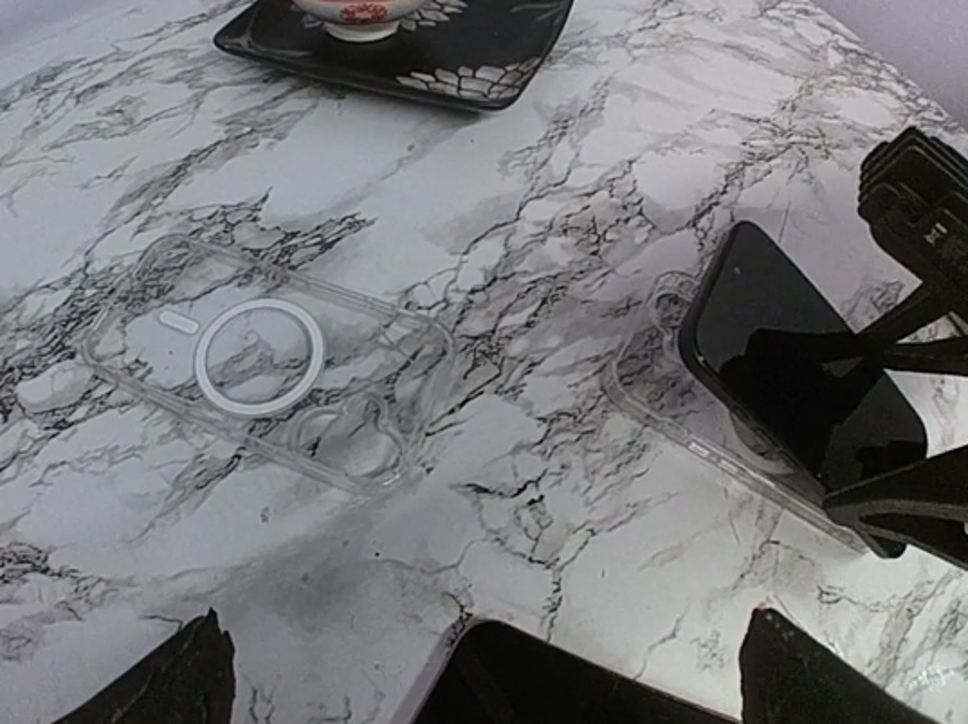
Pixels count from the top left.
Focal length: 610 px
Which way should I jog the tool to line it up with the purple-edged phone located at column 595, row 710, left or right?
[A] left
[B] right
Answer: [B] right
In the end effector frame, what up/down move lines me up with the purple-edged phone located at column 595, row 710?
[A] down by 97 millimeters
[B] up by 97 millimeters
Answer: [A] down by 97 millimeters
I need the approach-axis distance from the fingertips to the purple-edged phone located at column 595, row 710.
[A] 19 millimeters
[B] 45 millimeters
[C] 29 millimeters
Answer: [B] 45 millimeters
